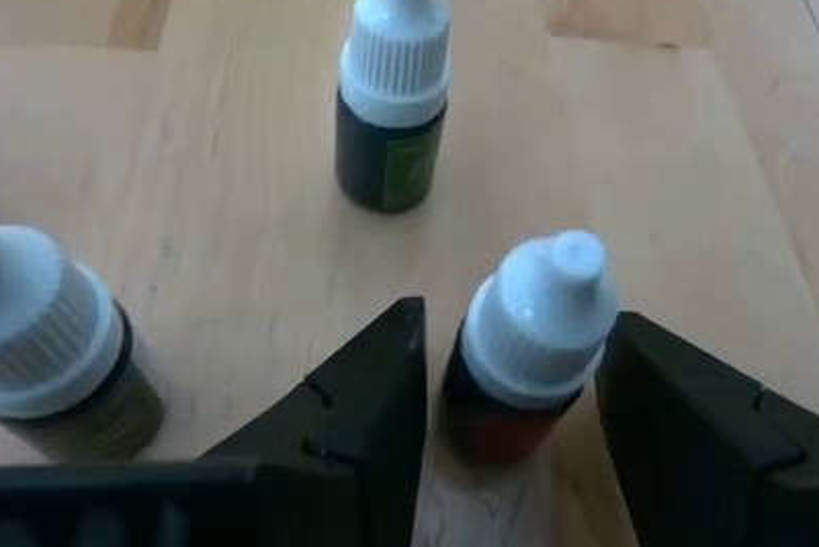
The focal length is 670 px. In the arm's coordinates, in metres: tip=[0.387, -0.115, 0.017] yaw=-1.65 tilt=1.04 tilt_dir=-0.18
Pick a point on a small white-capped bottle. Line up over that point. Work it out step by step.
Small white-capped bottle: pixel (527, 351)
Where the gripper would land: (510, 350)
Offset right in the image ≈ -0.007 m (measured in the arm's xy plane; from this camera angle, the point appears right of the landing spot)
Offset up in the image ≈ -0.019 m
Image right, in the arm's axes = (cos(yaw), sin(yaw)) = (cos(-1.65), sin(-1.65)) = (-0.079, -0.997)
Image up, in the arm's axes = (-sin(yaw), cos(yaw)) = (0.997, -0.079)
Move = offset right · image right + offset up · image up = -0.007 · (-0.079, -0.997) + (-0.019) · (0.997, -0.079) = (-0.018, 0.008) m
Goal = tip + move = (0.387, -0.115) + (-0.018, 0.008) = (0.369, -0.107) m
Distance to move = √((-0.018)² + 0.008²) = 0.01970 m
Lined up to begin with (within 0.02 m)? 0.01970 < 0.02, so yes
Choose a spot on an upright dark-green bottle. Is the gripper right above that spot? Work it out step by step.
Upright dark-green bottle: pixel (392, 85)
Where the gripper would land: (510, 350)
Offset right in the image ≈ -0.025 m
Offset up in the image ≈ 0.024 m
Image right, in the arm's axes = (cos(yaw), sin(yaw)) = (cos(-1.65), sin(-1.65)) = (-0.079, -0.997)
Image up, in the arm's axes = (-sin(yaw), cos(yaw)) = (0.997, -0.079)
Move = offset right · image right + offset up · image up = -0.025 · (-0.079, -0.997) + 0.024 · (0.997, -0.079) = (0.026, 0.023) m
Goal = tip + move = (0.387, -0.115) + (0.026, 0.023) = (0.413, -0.092) m
Distance to move = √(0.026² + 0.023²) = 0.035 m
Lined up (within 0.02 m)? 0.035 ≥ 0.02, so no
